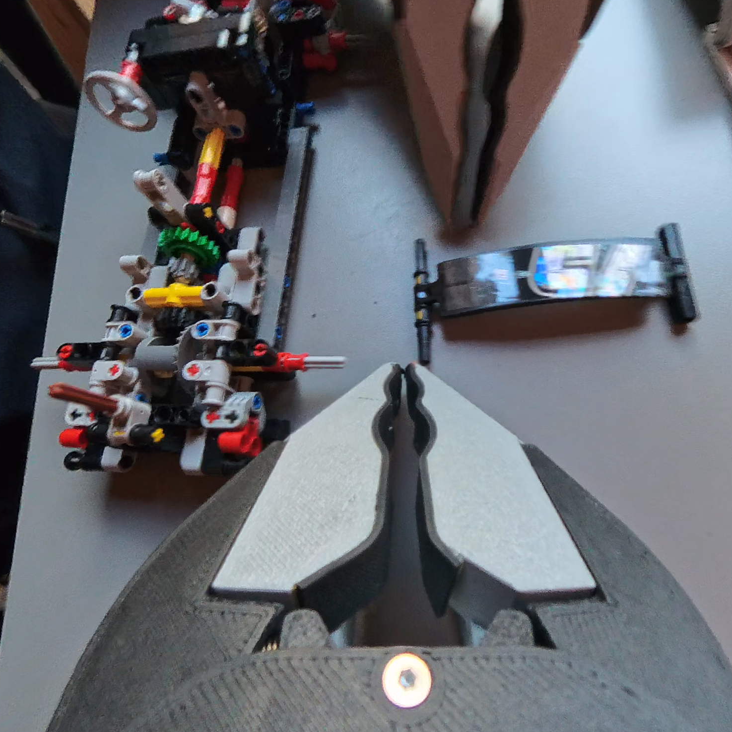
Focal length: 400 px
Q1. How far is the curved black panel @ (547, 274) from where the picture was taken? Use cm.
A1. 14.5 cm.

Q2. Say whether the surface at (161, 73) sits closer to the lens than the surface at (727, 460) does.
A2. No.

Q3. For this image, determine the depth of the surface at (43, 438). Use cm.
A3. 19.1 cm.

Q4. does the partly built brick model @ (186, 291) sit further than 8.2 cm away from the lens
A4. Yes.

